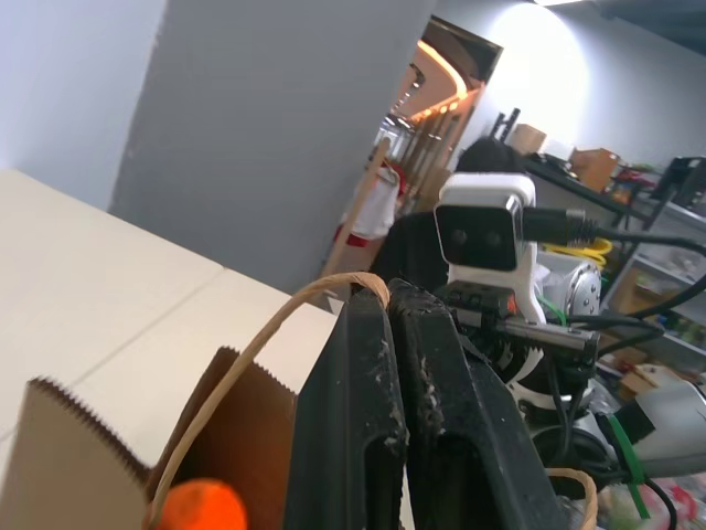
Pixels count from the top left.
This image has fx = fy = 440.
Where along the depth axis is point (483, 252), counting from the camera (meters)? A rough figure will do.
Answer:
0.22 m
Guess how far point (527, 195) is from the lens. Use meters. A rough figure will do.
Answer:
0.20 m
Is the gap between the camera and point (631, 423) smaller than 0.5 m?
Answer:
Yes
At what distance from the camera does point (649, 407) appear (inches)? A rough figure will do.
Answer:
14 in
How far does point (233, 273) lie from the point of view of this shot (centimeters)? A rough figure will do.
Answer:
74 cm
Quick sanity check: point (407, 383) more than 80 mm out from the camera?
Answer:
No
